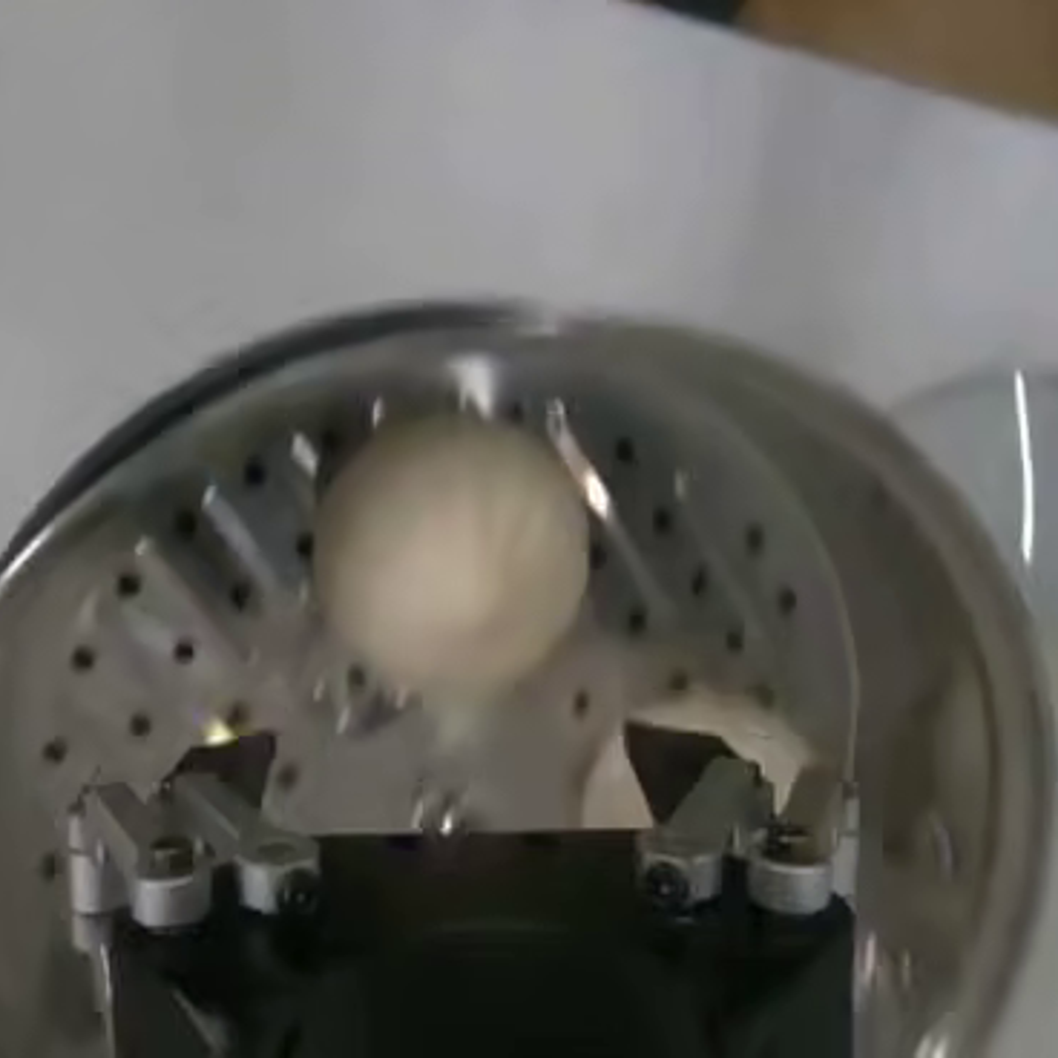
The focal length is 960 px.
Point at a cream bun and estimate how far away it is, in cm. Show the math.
Pixel: (452, 550)
Edge pixels: (353, 652), (550, 455)
Size in pixels = sqrt((550 - 353)^2 + (652 - 455)^2) = 279 px
True size ≈ 7.1 cm
Depth = focal length * true size / size in pixels = 960 * 7.1 / 279 = 24.4 cm
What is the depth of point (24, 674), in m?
0.254
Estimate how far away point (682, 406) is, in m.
0.271
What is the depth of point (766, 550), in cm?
29.8
